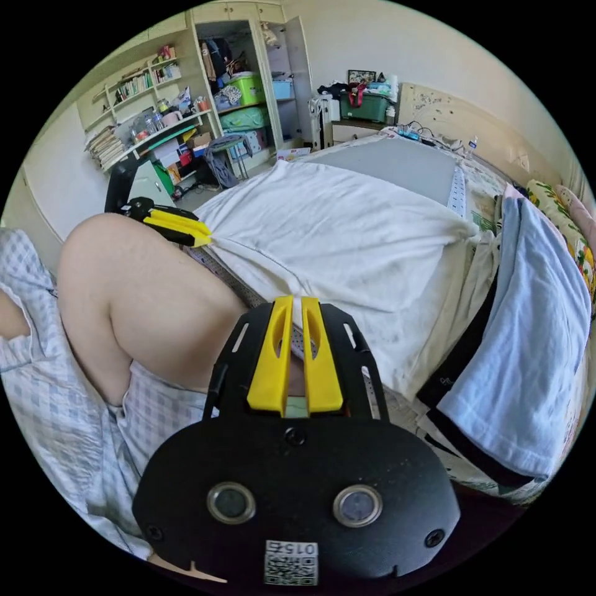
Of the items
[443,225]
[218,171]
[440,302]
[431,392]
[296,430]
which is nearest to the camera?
[296,430]

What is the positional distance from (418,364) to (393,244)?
0.195 m

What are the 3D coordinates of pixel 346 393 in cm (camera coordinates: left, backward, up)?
(-1.8, -6.2, -3.5)

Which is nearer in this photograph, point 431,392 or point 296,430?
point 296,430

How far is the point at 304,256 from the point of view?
27.6cm

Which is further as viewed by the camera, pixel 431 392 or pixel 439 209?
pixel 439 209

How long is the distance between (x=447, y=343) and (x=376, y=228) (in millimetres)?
232

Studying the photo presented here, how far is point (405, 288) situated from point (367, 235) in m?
0.120

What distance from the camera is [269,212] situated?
1.177 ft

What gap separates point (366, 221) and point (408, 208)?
13.5 centimetres

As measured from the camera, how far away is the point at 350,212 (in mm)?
329

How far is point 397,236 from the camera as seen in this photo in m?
0.278

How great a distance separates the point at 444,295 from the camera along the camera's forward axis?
0.710 feet

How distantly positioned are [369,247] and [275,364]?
262mm

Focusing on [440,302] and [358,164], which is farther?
[358,164]

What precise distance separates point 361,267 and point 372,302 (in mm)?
59

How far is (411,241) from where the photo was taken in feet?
0.885

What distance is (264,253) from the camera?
0.286 m

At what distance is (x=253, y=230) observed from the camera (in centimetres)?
33.3

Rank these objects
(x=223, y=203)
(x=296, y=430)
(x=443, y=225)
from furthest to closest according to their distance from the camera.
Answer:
(x=223, y=203), (x=443, y=225), (x=296, y=430)

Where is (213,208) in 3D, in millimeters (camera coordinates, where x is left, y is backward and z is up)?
(249, -425, 275)

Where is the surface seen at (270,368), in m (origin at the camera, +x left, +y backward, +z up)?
(0.013, -0.073, -0.027)

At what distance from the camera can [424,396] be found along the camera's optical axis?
0.158m
